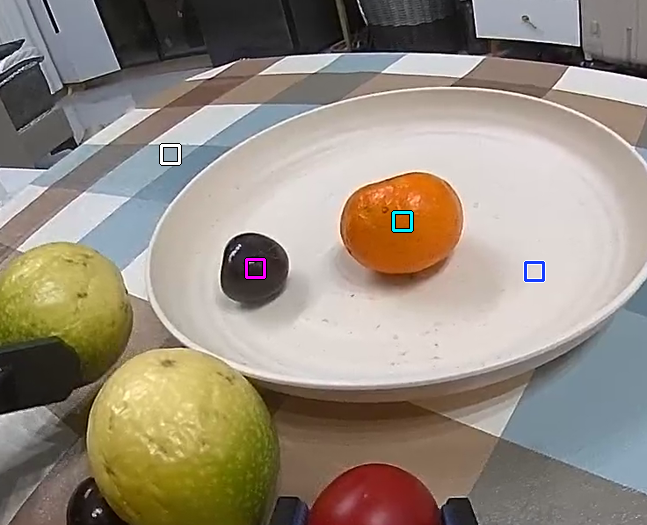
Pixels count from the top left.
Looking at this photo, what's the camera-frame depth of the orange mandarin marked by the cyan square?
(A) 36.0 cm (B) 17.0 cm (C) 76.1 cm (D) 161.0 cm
(B) 17.0 cm
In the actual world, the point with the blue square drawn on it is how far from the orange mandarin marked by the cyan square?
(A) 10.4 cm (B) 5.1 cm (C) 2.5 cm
(B) 5.1 cm
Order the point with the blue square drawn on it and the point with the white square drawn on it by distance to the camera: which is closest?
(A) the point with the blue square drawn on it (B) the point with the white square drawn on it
(A) the point with the blue square drawn on it
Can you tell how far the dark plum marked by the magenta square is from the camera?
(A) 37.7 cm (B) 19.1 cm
(B) 19.1 cm
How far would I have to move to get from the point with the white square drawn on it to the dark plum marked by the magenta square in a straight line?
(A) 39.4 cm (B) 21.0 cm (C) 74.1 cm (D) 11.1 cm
(B) 21.0 cm
